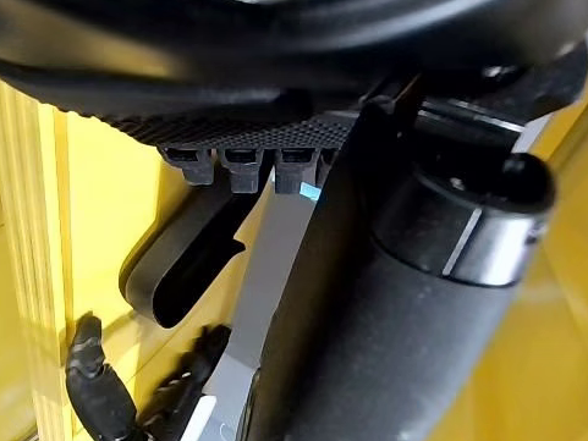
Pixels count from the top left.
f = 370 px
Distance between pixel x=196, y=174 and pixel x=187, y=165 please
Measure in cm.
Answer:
About 0.8 cm, straight-line.
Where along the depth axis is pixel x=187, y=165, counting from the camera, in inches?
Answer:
It's roughly 4.7 in from the lens.
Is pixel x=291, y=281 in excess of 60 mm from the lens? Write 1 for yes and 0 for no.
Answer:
1
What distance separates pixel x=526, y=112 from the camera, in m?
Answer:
0.056 m.
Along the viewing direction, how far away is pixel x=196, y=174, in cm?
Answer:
It's about 12.9 cm away.
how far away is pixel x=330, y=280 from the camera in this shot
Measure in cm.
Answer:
The depth is 6.5 cm.
